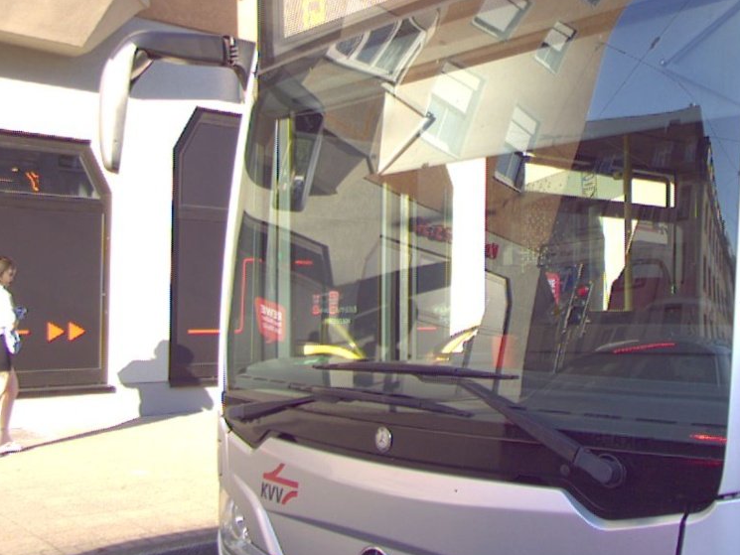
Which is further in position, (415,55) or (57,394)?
(57,394)

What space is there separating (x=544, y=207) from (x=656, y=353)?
4.16 feet

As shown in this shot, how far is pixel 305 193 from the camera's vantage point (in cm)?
419

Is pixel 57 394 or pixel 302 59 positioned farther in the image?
pixel 57 394

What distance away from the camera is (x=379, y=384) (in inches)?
127

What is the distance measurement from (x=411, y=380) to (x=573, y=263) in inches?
41.7

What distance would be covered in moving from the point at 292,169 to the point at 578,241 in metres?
1.27

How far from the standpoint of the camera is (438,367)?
11.0ft

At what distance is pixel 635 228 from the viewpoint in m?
4.59

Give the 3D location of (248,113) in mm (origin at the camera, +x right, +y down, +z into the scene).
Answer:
(-509, -662, 4140)

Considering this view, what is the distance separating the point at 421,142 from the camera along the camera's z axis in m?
3.46

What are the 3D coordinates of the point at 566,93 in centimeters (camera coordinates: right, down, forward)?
(59, -53, 299)

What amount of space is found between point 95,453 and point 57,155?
4045 mm

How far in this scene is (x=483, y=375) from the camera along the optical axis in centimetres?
306

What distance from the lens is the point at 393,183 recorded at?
15.3 feet

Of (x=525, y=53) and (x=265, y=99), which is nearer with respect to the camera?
(x=525, y=53)

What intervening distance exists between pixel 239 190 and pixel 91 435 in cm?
563

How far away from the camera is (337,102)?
12.9 feet

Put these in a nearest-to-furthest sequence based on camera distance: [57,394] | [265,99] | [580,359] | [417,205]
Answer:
1. [580,359]
2. [265,99]
3. [417,205]
4. [57,394]

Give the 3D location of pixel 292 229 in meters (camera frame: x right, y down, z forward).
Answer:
(-0.33, -0.19, 4.19)

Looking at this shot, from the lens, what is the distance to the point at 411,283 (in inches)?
188

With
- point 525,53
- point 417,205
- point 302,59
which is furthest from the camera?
point 417,205

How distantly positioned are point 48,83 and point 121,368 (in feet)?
9.14
